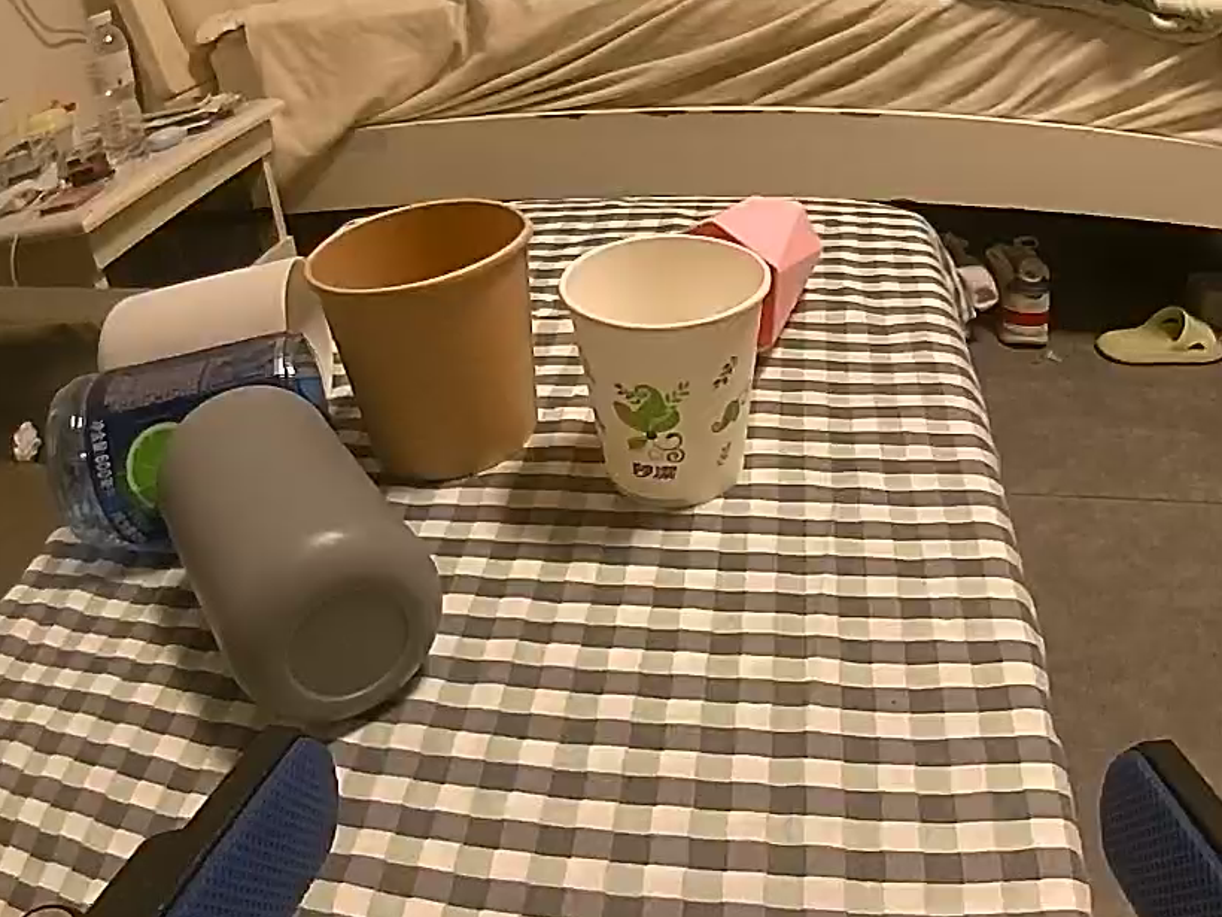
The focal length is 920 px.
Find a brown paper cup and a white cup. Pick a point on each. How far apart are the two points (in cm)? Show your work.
Brown paper cup: pixel (434, 336), depth ≈ 31.1 cm
White cup: pixel (203, 321), depth ≈ 34.3 cm
Gap across the image ≈ 12.0 cm
Depth gap = 34.3 - 31.1 = 3.2 cm
Total distance = √(gap across the image² + depth gap²) = √(12.0² + 3.2²) = 12.4 cm
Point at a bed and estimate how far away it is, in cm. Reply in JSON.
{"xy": [801, 54], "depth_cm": 119.9}
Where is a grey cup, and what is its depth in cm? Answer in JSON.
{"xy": [300, 550], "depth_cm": 22.7}
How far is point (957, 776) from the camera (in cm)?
23.7
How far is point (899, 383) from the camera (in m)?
0.398
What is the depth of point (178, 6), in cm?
120.8
